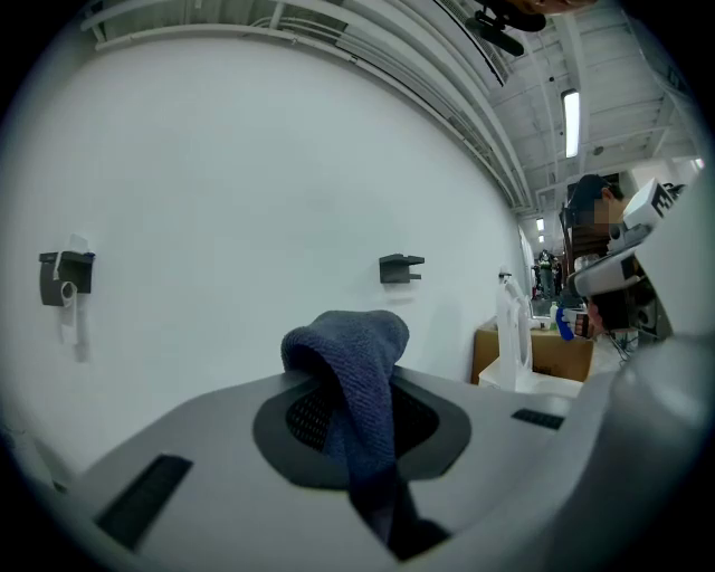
Prompt: What distance is the point at (429, 246) from the camera at in cm?
Response: 82.5

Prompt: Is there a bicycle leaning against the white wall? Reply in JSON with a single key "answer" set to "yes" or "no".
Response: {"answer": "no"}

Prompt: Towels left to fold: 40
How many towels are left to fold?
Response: 40 towels

Prompt: Does the point at (388, 247) or the cloth near (360, 387) sit farther from the camera?
Response: point at (388, 247)

Prompt: The point at (400, 137) is how far from the camera in cm?
Response: 81.6

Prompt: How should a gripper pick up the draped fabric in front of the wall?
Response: Pinch a raised fold of the fabric and lift it slowly so it doesn't snag.

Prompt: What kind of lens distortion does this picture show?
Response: Fisheye, with dark rounded corners

Prompt: How far from the point at (388, 247) is the cloth near (360, 387) in cm?
Response: 64.1

